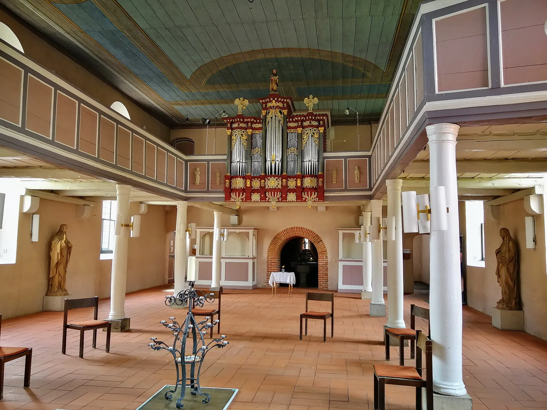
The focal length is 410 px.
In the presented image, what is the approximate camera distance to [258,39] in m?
7.90

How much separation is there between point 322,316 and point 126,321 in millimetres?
4093

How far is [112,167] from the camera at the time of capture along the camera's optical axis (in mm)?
7559

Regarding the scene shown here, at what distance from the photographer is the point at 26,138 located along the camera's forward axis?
17.1ft

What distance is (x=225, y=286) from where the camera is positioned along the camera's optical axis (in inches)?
640

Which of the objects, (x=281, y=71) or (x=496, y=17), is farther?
(x=281, y=71)

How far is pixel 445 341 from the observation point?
3914mm

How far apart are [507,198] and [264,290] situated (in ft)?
31.3

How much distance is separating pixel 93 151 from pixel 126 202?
1.67 meters

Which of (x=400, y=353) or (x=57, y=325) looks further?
(x=57, y=325)

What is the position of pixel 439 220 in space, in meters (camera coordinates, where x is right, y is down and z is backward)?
(1.58, 0.14, -3.86)

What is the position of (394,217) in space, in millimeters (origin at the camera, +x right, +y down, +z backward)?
(2205, 221, -7371)

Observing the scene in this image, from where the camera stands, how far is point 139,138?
8.76 m

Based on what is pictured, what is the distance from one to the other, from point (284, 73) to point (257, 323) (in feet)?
19.3

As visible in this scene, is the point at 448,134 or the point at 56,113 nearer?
the point at 448,134

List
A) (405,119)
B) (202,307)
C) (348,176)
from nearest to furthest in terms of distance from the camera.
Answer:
(405,119) < (202,307) < (348,176)

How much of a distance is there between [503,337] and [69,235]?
1114 cm

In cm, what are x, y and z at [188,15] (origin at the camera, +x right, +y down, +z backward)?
(-148, -330, -708)

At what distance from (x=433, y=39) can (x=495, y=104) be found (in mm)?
872

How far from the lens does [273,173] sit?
34.8ft

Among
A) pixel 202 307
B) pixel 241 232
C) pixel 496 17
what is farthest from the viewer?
pixel 241 232

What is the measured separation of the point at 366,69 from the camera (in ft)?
30.4

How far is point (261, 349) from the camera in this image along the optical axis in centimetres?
692
